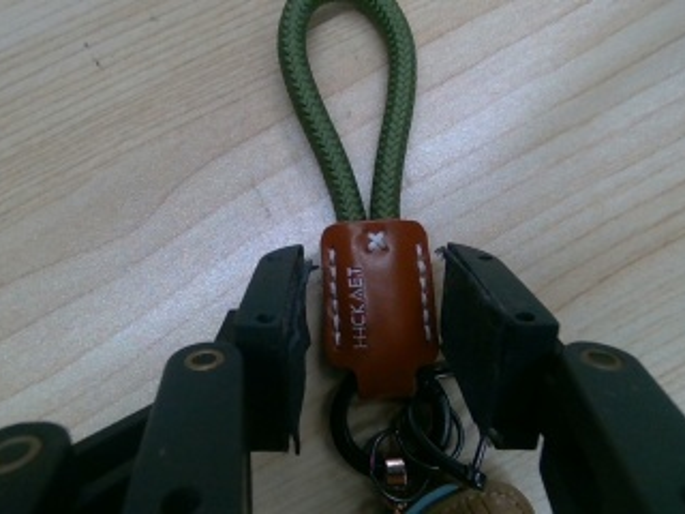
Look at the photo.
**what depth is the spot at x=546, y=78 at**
It's roughly 4.7 inches from the lens.

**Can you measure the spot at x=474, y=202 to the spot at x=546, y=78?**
I'd say 1.5 inches.

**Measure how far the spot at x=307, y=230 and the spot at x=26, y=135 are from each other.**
Roughly 3.0 inches in a straight line.

